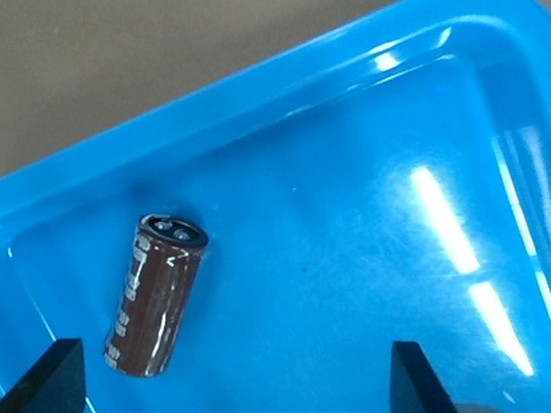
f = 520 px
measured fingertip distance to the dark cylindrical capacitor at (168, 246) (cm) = 5.5
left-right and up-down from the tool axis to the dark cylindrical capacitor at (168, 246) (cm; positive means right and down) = (-2.8, -3.1)
